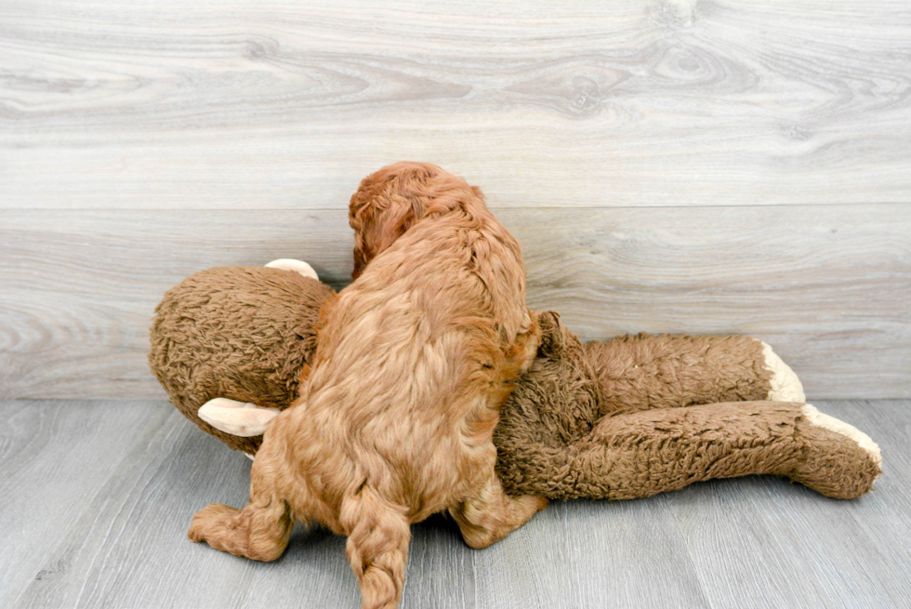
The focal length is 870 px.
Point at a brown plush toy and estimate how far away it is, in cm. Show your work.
Position in the image: (550, 405)
Endpoints: (154, 338), (879, 456)
Size in the image = √((879 − 154)² + (456 − 338)²) = 735 px
Physical size ≈ 56.0 cm
Distance = focal length × physical size ÷ size in the image = 870 × 56.0 ÷ 735 = 66.3 cm
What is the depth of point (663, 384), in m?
0.715
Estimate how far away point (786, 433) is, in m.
0.659
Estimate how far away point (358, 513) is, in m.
0.543
